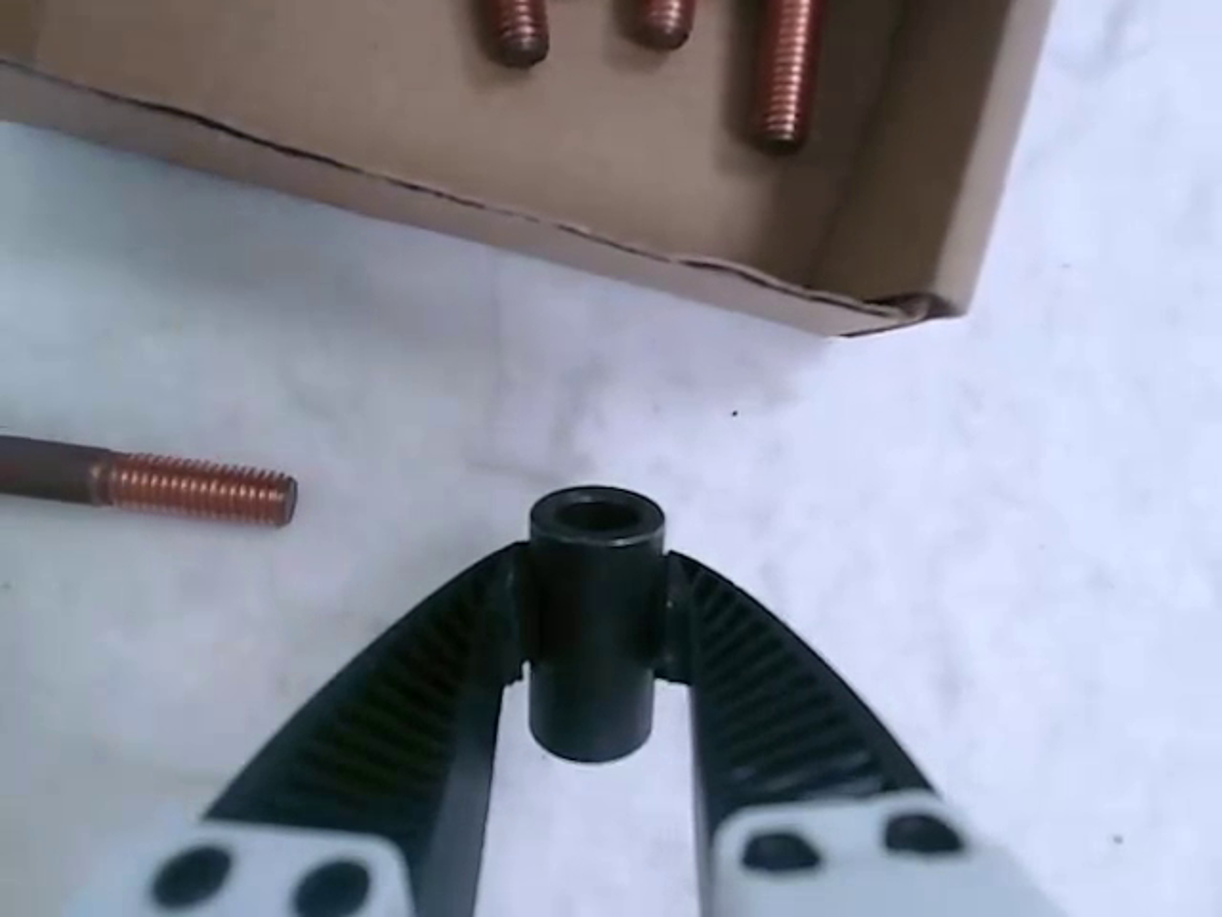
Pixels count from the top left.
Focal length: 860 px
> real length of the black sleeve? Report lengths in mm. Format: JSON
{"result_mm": 41}
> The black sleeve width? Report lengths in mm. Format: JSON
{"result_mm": 21}
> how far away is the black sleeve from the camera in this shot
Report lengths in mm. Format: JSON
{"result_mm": 123}
